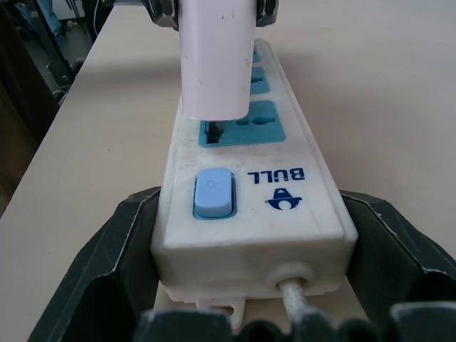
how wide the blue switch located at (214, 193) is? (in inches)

0.4 inches

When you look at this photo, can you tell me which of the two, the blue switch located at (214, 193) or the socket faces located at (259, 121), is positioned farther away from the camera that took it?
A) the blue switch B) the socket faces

B) the socket faces

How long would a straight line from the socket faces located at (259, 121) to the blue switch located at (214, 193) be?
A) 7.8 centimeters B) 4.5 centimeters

B) 4.5 centimeters

